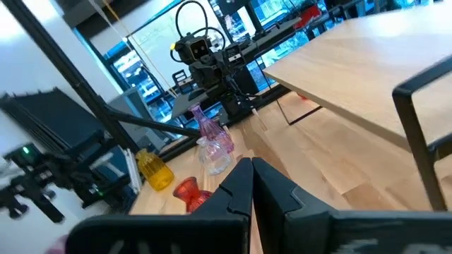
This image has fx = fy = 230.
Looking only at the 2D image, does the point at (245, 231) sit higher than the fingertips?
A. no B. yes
A. no
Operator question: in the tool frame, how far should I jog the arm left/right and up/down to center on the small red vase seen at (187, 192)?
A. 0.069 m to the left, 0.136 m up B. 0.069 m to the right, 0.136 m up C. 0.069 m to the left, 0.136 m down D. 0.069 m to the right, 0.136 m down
C. 0.069 m to the left, 0.136 m down
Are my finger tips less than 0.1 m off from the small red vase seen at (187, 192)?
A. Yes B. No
B. No
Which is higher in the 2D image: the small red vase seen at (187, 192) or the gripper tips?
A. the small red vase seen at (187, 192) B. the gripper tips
B. the gripper tips
